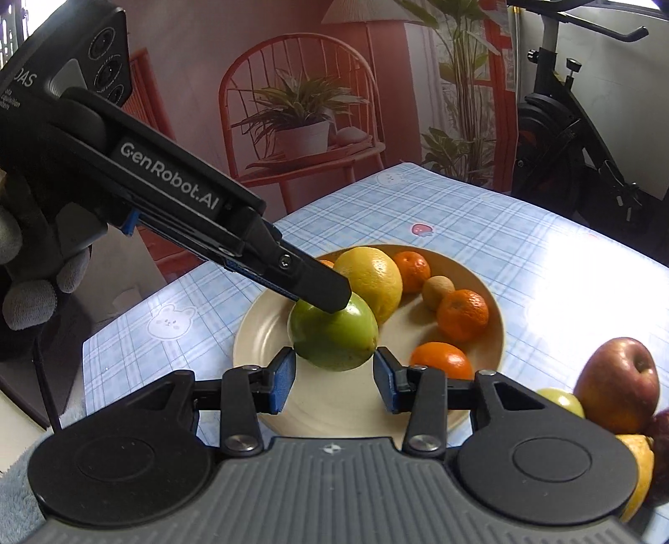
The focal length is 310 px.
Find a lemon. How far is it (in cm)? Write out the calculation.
Pixel: (372, 274)
Endpoints: (351, 249), (397, 307)
Size in the image = sqrt((397 - 351)^2 + (307 - 249)^2) = 74 px
True size: about 5.4 cm
Depth = focal length * true size / size in the image = 310 * 5.4 / 74 = 22.6 cm
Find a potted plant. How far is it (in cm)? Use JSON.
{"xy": [298, 112], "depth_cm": 70.2}
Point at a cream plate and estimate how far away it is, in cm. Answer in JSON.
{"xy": [328, 405], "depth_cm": 19.5}
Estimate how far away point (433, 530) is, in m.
0.03
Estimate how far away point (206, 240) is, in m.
0.09
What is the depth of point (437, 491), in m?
0.04
